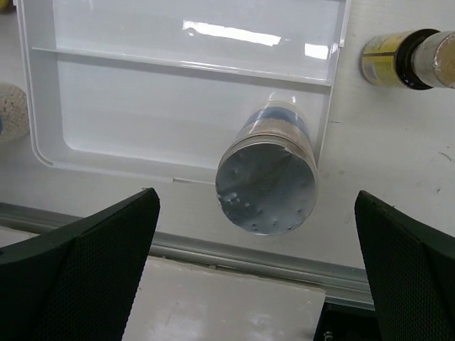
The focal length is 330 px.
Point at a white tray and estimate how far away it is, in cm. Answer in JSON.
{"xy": [152, 51], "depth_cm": 30.7}
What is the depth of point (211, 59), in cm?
30.6
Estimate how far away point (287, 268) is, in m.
0.376
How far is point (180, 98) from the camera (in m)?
0.320
